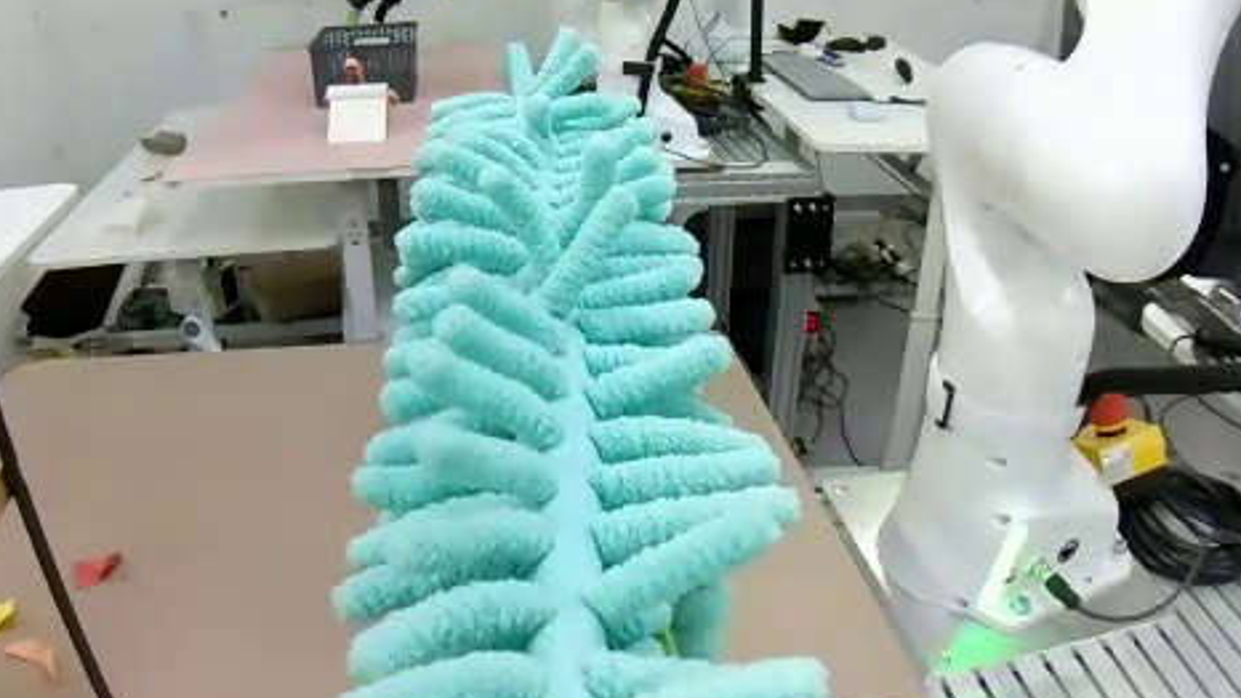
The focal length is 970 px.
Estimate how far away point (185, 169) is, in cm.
156.1
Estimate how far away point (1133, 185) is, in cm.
45.9
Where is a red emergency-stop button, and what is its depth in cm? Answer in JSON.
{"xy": [1106, 419], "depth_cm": 71.2}
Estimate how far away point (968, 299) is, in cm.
58.5
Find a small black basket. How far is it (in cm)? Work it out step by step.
Pixel: (366, 57)
Endpoints: (310, 65), (417, 61)
Span in pixels = √((417 - 310)² + (65 - 61)²) = 107 px
Physical span ≈ 20.4 cm
Depth = focal length × physical span / span in pixels = 970 × 20.4 / 107 = 184.9 cm
